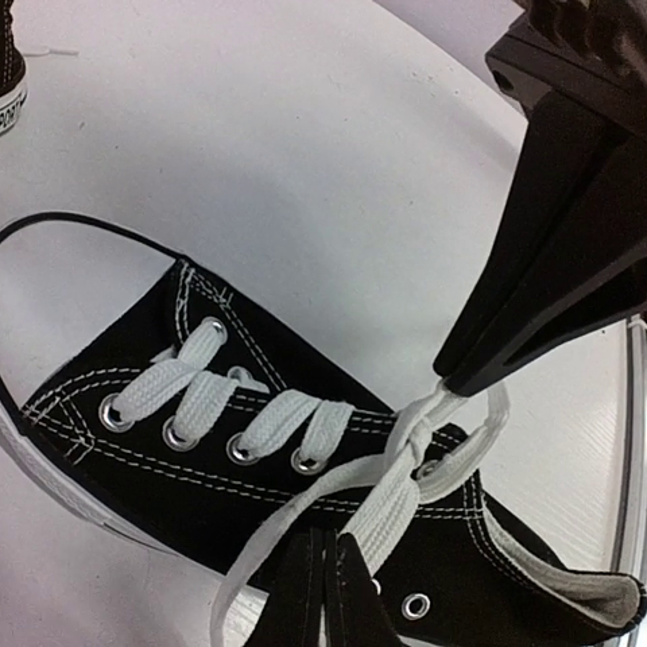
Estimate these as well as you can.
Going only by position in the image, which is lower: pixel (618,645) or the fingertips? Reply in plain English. In the image, pixel (618,645) appears lower than the fingertips.
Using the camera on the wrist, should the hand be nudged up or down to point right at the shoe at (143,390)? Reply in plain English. Aiming the end effector at the shoe at (143,390) requires, in the camera image, a move up.
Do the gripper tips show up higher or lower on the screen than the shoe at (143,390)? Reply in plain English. In the photo, the gripper tips appear lower than the shoe at (143,390).
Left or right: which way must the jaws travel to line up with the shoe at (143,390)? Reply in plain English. To bring the tool in line with the shoe at (143,390), nudge it left.
